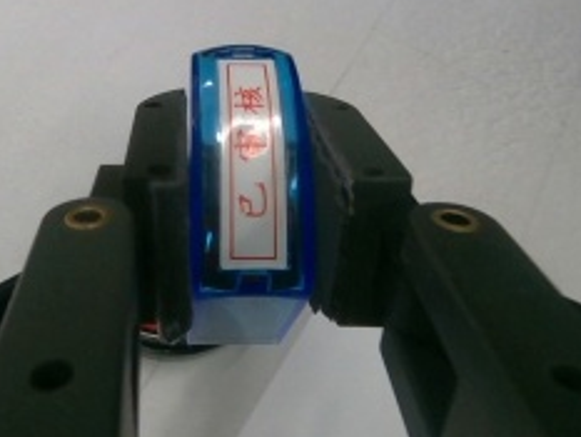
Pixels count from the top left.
Pixel (465, 213) sits 9cm from the camera.
The estimated depth of pixel (26, 78) from the camera is 20cm.
Measured from the camera, pixel (410, 395) is 8cm away.
The extra depth of pixel (307, 41) over pixel (432, 380) is 16cm.
In camera coordinates, pixel (71, 66) has a depth of 21cm.
Seen from the camera, pixel (412, 1) lies at a depth of 27cm.
